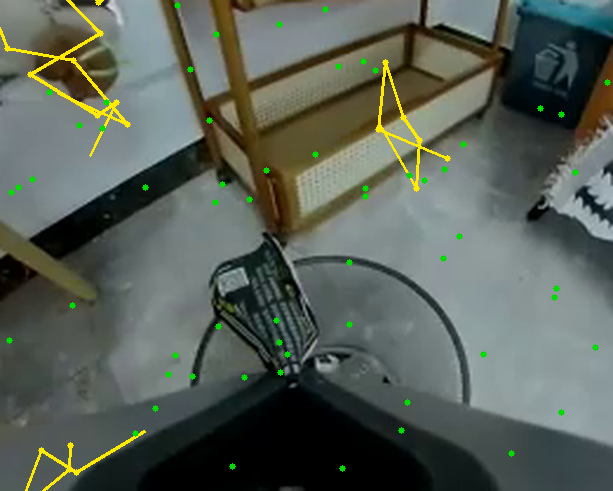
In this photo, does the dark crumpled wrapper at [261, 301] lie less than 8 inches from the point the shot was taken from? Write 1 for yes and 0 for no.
1
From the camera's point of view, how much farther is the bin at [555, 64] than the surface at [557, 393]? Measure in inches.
Roughly 9.2 inches.
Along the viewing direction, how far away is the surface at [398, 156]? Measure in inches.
Roughly 27.9 inches from the viewpoint.
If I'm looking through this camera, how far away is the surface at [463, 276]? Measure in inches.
Estimated at 24.4 inches.
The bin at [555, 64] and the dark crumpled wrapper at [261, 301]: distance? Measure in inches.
39.0 inches
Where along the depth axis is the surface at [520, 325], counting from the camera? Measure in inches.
It's 21.9 inches away.
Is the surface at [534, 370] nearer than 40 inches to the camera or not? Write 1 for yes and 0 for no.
1
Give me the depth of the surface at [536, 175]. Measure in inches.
Maybe 29.0 inches.
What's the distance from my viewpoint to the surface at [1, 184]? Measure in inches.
It's about 20.4 inches away.
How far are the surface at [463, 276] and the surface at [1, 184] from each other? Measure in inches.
Around 33.8 inches, point to point.
